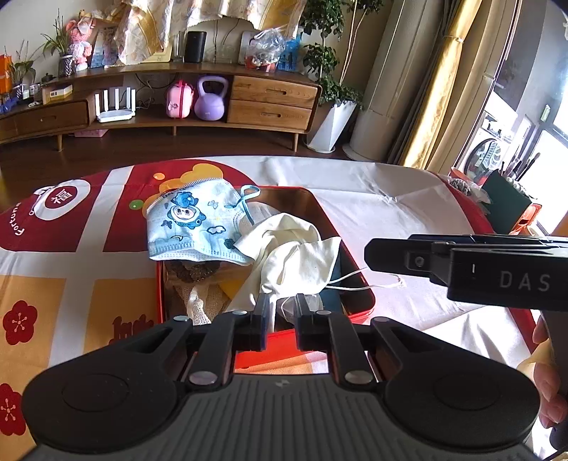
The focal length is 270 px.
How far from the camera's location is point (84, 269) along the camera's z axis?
9.24 inches

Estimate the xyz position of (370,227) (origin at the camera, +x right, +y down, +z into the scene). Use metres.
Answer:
(0.142, -0.014, 0.404)

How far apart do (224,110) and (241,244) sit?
4.550 ft

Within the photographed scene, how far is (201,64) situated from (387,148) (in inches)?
51.90

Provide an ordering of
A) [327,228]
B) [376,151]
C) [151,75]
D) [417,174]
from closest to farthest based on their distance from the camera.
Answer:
[327,228]
[417,174]
[151,75]
[376,151]

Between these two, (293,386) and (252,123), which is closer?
(293,386)

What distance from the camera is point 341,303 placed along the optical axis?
22.9cm

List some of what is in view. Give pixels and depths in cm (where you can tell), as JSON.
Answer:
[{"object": "thin white cord", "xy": [355, 289]}, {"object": "cream cloth", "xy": [291, 255], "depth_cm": 22.0}, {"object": "blue cartoon mask", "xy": [195, 223], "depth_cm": 21.6}]

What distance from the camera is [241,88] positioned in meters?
1.274

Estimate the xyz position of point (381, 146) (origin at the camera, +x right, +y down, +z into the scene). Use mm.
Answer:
(686, -613, 1655)

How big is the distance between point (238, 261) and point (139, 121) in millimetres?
1501

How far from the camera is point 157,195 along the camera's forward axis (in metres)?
0.346

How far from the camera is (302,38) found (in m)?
1.346

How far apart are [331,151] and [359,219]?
1496 mm

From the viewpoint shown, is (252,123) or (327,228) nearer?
(327,228)

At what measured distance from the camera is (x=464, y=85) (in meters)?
1.154

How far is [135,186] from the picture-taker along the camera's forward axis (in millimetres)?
351

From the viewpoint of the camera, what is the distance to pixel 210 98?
1293 millimetres
